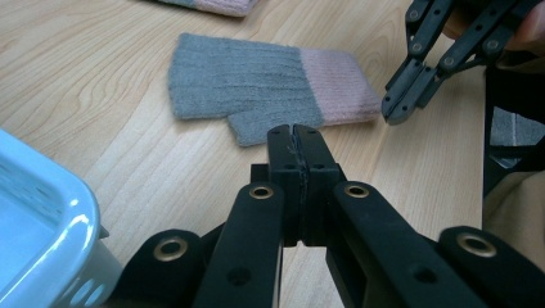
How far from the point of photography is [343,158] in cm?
20.0

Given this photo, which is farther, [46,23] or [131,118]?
[46,23]

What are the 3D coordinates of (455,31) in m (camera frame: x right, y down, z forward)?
(0.129, -0.086, 0.193)

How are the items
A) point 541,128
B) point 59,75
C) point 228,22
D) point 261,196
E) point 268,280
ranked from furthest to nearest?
point 541,128 > point 228,22 > point 59,75 > point 261,196 > point 268,280

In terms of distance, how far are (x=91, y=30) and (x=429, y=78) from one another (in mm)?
248

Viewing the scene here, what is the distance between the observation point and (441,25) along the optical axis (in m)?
0.17

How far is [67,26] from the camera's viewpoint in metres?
0.21

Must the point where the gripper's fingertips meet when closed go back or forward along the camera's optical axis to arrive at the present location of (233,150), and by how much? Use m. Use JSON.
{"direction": "forward", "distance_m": 0.071}

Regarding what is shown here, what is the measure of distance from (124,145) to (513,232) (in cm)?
29.0

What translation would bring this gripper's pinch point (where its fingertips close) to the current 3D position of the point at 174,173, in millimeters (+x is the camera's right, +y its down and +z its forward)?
(-69, 6, 54)

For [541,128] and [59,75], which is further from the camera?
[541,128]

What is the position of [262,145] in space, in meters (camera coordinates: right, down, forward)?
(-0.006, -0.005, 0.192)

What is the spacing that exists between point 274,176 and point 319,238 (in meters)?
0.02

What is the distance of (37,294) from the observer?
6.2 centimetres

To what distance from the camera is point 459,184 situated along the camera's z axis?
0.21 metres

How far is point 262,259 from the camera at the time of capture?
0.05 meters

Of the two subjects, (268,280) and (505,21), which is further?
(505,21)

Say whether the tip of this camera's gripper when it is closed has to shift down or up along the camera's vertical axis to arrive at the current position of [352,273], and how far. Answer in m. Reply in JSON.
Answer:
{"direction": "down", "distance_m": 0.024}

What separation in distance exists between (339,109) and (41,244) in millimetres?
198

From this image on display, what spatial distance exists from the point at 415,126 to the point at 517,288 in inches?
8.22

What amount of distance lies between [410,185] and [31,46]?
28.9 centimetres

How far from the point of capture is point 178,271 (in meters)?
0.05

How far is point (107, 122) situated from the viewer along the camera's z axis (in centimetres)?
17.6

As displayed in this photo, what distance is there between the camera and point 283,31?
27.2 cm

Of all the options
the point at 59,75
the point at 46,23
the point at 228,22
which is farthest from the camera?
the point at 228,22

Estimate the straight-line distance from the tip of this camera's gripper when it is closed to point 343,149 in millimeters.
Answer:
102

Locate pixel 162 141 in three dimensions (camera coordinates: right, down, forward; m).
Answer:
(-0.069, -0.007, 0.177)
